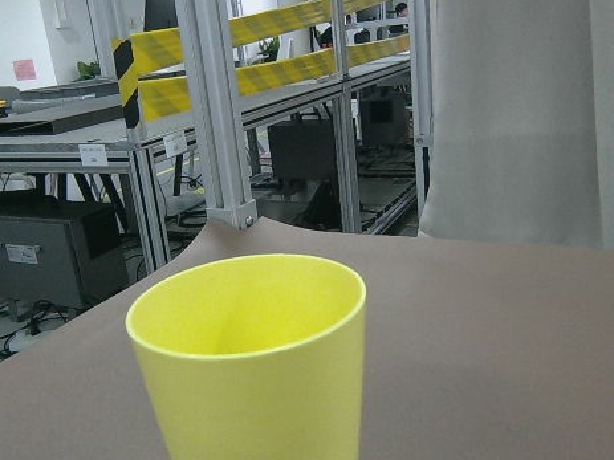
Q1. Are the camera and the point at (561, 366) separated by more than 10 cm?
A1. yes

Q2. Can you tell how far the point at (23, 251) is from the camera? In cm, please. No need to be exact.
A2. 207 cm

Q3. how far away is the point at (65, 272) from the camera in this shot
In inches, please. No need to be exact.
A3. 79 in

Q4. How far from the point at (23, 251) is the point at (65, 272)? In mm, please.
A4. 185 mm

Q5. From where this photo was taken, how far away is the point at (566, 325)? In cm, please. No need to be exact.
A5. 35 cm

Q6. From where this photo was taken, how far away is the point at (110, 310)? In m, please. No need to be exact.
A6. 0.42 m

